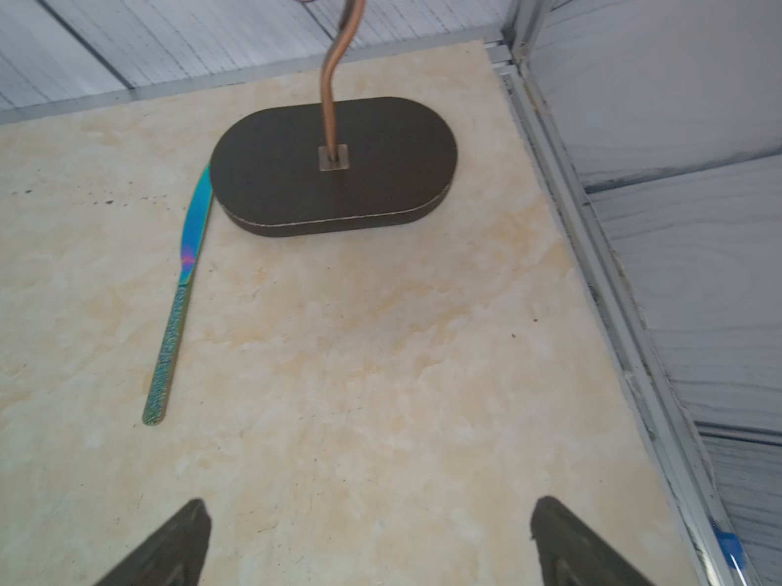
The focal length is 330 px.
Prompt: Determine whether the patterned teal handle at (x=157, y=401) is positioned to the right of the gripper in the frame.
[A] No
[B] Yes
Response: A

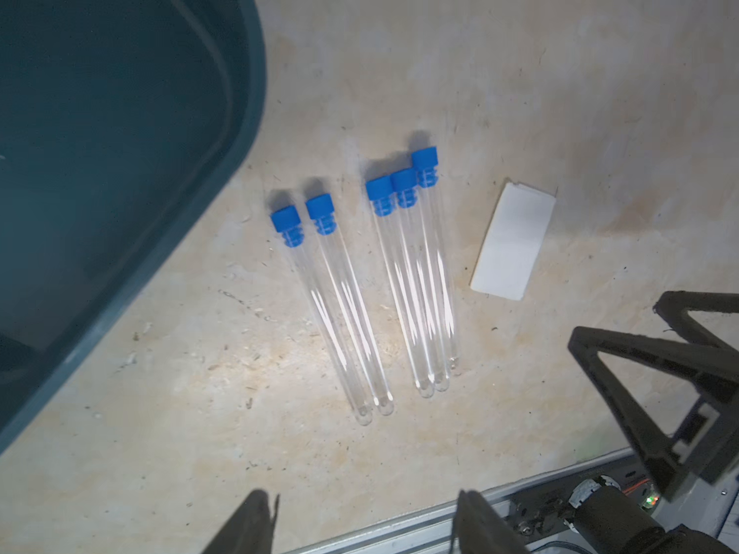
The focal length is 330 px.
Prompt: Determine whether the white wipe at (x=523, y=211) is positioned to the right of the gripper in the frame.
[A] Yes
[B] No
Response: A

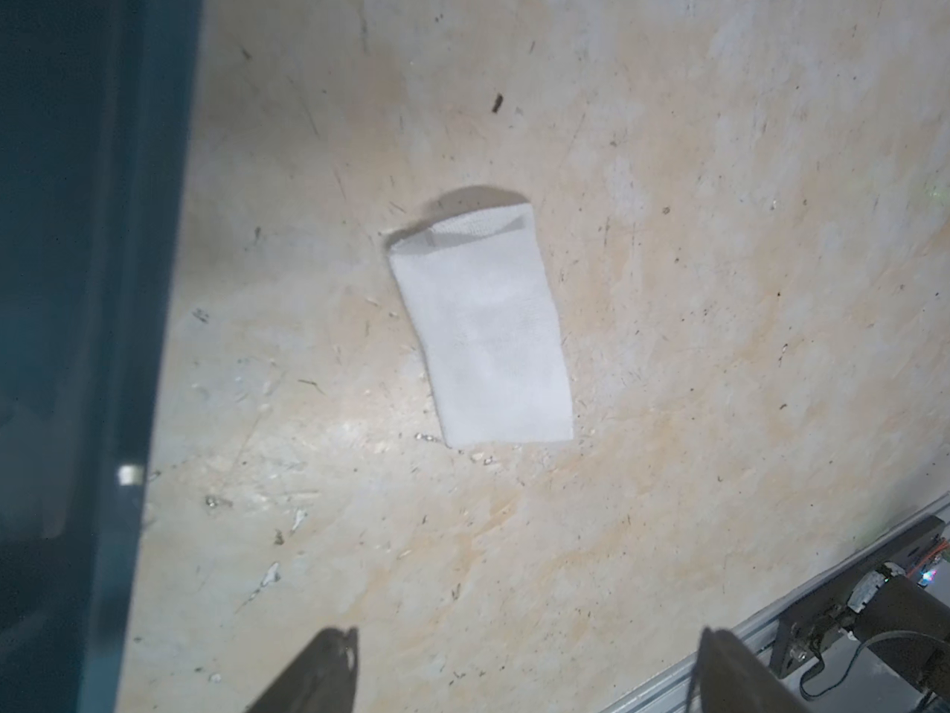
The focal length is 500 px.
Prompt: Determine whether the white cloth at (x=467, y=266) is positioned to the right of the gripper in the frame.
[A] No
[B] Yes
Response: A

